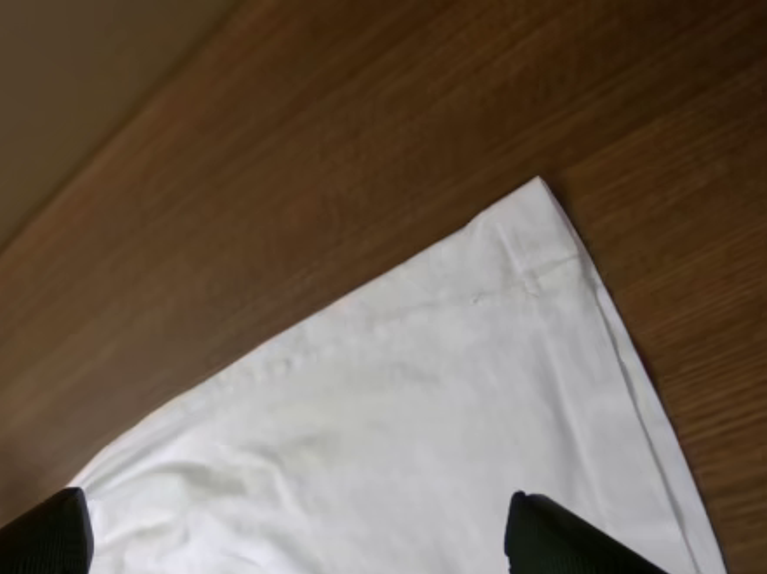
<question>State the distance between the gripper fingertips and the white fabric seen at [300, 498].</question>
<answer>That's about 22 centimetres.</answer>
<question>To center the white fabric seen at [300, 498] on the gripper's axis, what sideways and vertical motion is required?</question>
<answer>The gripper should go 1 centimetre left and 14 centimetres down.</answer>
